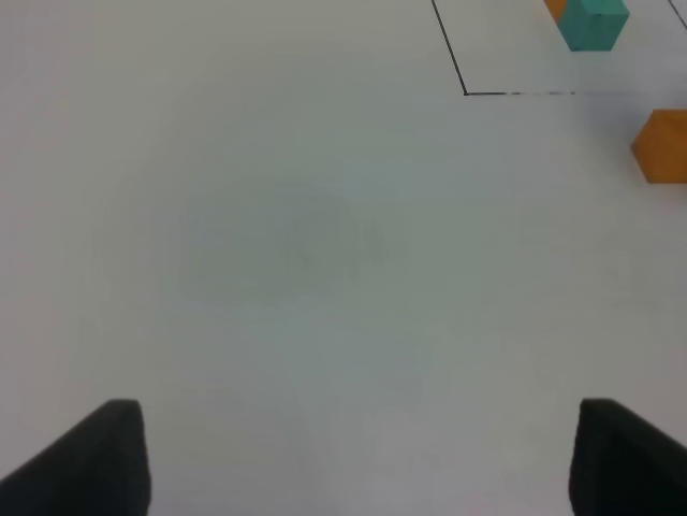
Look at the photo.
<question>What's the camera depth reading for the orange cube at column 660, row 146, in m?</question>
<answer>The depth is 0.480 meters.</answer>
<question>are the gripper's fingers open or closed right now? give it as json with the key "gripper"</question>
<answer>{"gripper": "open"}</answer>
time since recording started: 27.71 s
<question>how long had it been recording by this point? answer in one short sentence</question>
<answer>it had been recording for 27.71 s.</answer>
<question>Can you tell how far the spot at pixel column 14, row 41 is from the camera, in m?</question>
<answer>Roughly 0.500 meters from the viewpoint.</answer>
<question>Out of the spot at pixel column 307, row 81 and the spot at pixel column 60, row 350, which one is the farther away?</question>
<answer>the spot at pixel column 307, row 81</answer>
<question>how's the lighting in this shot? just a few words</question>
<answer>soft and fairly even</answer>
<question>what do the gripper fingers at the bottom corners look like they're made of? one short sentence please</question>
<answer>they look like they're made of dark plastic or rubber.</answer>
